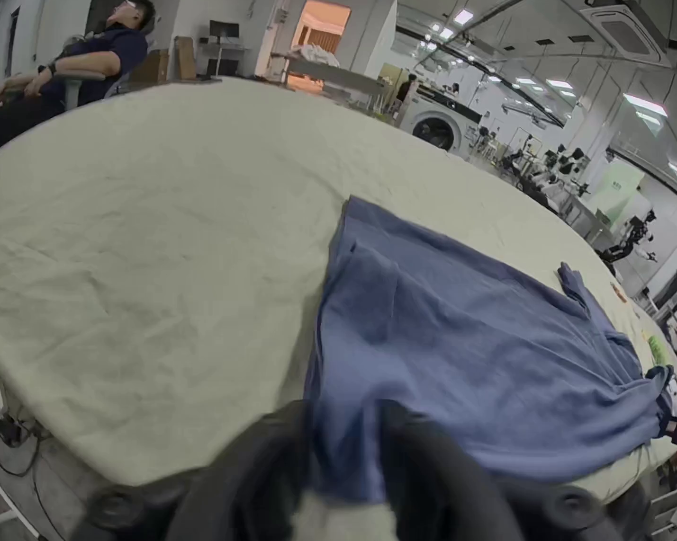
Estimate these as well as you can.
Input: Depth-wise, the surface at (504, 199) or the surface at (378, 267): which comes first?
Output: The surface at (378, 267).
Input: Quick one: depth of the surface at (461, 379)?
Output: 6.0 in.
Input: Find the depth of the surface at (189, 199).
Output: 9.2 in.
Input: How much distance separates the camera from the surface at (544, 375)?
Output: 7.0 in.
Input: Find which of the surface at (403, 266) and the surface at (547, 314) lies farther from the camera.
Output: The surface at (547, 314).
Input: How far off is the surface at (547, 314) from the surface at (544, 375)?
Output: 6.8 in.
